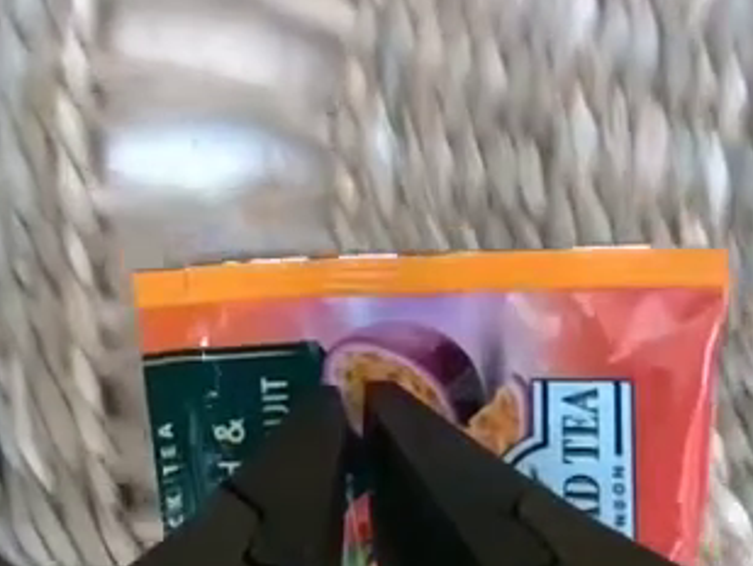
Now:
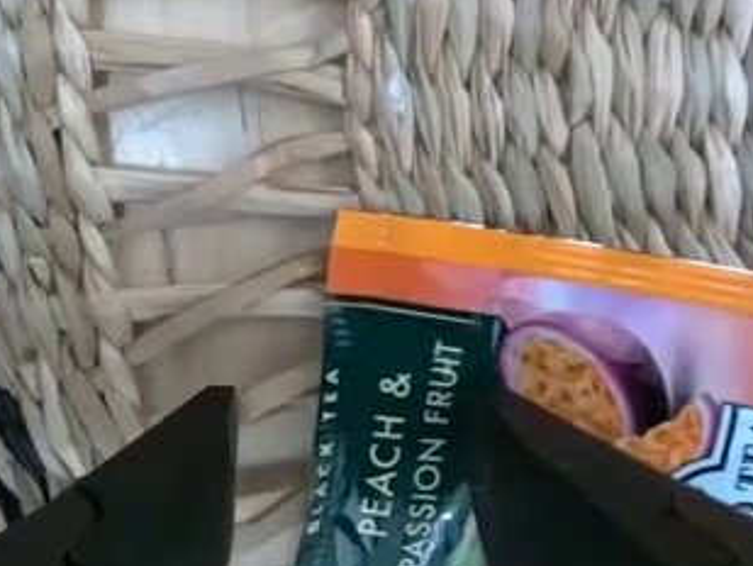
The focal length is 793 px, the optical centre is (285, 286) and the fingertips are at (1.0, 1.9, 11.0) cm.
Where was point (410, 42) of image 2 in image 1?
[399, 94]
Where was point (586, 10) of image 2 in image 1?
[576, 84]
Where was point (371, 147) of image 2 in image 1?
[352, 196]
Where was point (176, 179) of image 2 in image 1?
[160, 199]
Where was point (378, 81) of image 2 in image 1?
[365, 130]
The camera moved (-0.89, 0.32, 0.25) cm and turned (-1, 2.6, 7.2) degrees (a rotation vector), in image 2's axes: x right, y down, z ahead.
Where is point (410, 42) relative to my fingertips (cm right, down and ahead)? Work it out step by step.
Match in image 1: (399, 94)
Lens distortion: small
Corrected for the turn = (399, 94) rotated by (1, -2.6, -7.2) degrees = (337, 70)
Parallax in x = 337 - 410 = -73 px
Pixels from centre = 337 - 285 = 52 px
Depth = (focal length * move right - pixels from centre * move ahead) / parallax = (793 * (-0.89) - 52 * 0.25) / (-73) = (-705.77 - 13) / (-73) = -718.77 / (-73) = 9.8 cm
Right of the camera = (x - centre x) * depth / focal length = (410 - 285) * 9.8 / 793 = 1.5 cm
Down from the camera = (y - centre y) * depth / focal length = (42 - 286) * 9.8 / 793 = -3.0 cm
From the fingertips = (right, down, depth) - fingertips = (1.5, -3.0, 9.8) - (1.0, 1.9, 11.0) = (0.5, -4.9, -1.2) cm
Between the fingers? no
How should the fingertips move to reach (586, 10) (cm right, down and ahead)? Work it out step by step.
Match in image 1: (576, 84)
Lens distortion: small
Corrected for the turn = (576, 84) rotated by (1, -2.6, -7.2) degrees = (509, 40)
Parallax in x = 509 - 586 = -77 px
Pixels from centre = 509 - 285 = 224 px
Depth = (focal length * move right - pixels from centre * move ahead) / parallax = (793 * (-0.89) - 224 * 0.25) / (-77) = (-705.77 - 56) / (-77) = -761.77 / (-77) = 9.9 cm
Right of the camera = (x - centre x) * depth / focal length = (586 - 285) * 9.9 / 793 = 3.8 cm
Down from the camera = (y - centre y) * depth / focal length = (10 - 286) * 9.9 / 793 = -3.4 cm
From the fingertips = (right, down, depth) - fingertips = (3.8, -3.4, 9.9) - (1.0, 1.9, 11.0) = (2.8, -5.3, -1.1) cm
Between the fingers? no
